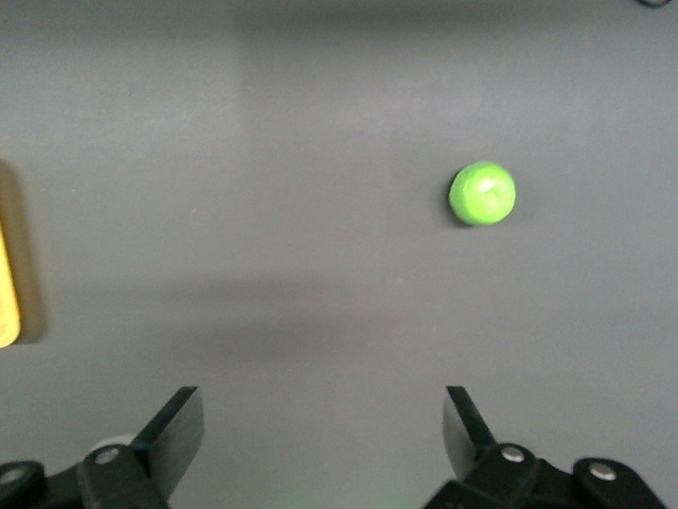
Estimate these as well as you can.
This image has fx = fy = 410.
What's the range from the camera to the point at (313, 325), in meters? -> About 0.577 m.
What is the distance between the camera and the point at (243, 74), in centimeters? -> The depth is 50.6 cm.
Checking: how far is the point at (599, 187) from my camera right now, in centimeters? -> Roughly 52.4 cm from the viewpoint.
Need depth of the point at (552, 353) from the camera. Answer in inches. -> The camera is 22.7 in from the point at (552, 353).
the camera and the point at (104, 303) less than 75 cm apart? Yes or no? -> yes
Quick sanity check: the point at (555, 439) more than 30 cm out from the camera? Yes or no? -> yes
